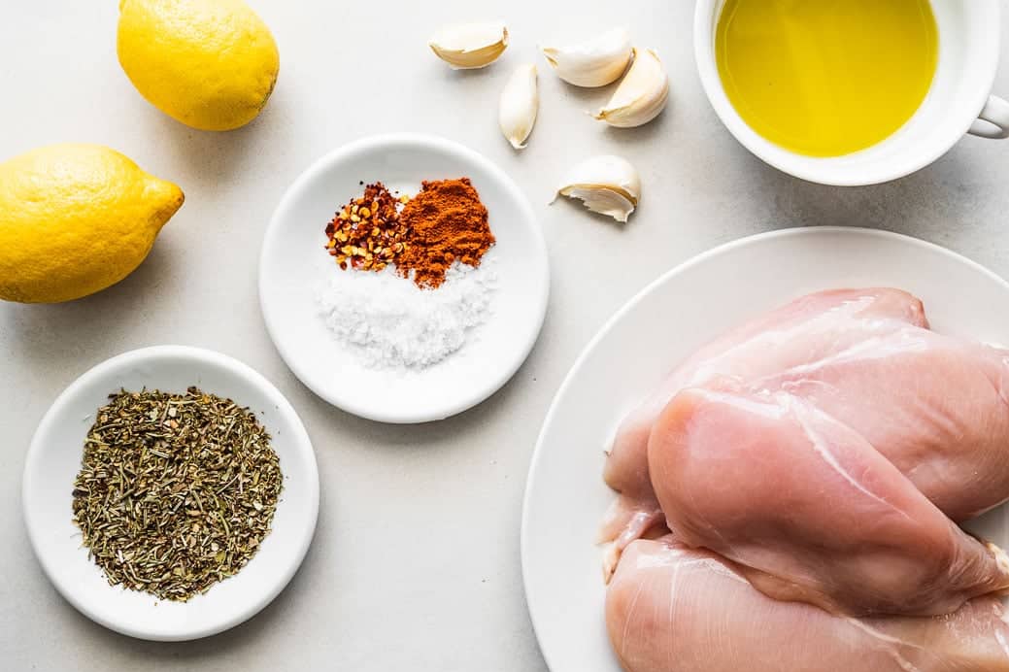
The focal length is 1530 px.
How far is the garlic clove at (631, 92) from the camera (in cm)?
60.6
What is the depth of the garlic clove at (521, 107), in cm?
61.2
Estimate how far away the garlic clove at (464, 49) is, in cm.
60.7
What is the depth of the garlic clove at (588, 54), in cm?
60.8
